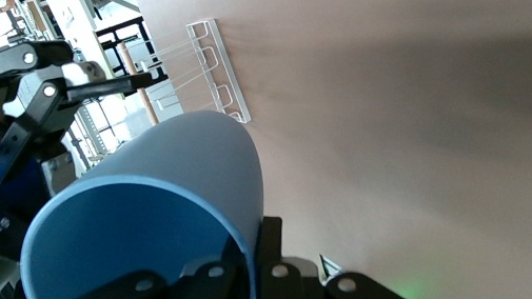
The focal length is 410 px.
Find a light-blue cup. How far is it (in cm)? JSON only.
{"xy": [159, 207], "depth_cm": 19.5}
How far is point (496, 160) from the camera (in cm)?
40.4
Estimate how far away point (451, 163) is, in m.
0.46
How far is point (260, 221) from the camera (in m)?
0.15
